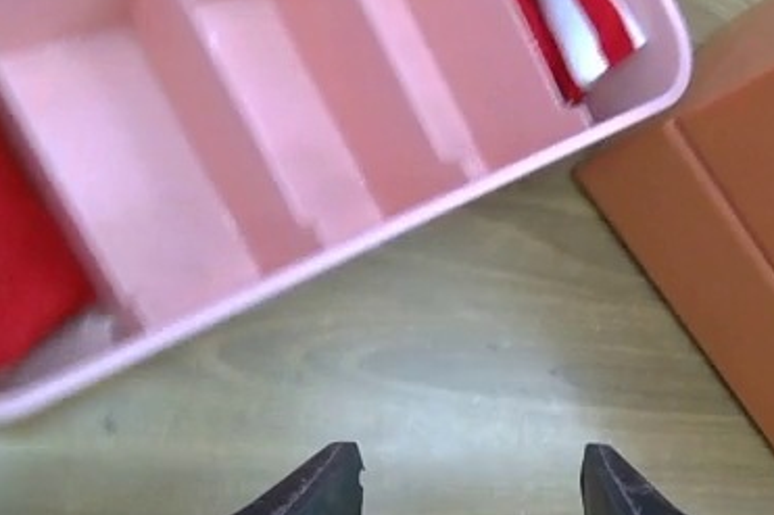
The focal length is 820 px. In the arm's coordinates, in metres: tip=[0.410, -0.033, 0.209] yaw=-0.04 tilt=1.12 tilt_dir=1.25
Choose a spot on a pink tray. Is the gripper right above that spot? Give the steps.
Pink tray: at (142, 182)
Going straight down, the gripper lands at: (235, 481)
Offset right in the picture ≈ -0.041 m
Offset up in the picture ≈ 0.109 m
Picture right, in the arm's axes = (cos(yaw), sin(yaw)) = (cos(-0.04), sin(-0.04)) = (0.999, -0.040)
Picture up, in the arm's axes = (-sin(yaw), cos(yaw)) = (0.040, 0.999)
Move = offset right × picture right + offset up × picture up = -0.041 × (0.999, -0.040) + 0.109 × (0.040, 0.999) = (-0.037, 0.111) m
Target = tip + move = (0.410, -0.033) + (-0.037, 0.111) = (0.373, 0.078) m
Length of the move = √((-0.037)² + 0.111²) = 0.117 m
Lined up (within 0.02 m)? 0.117 ≥ 0.02, so no
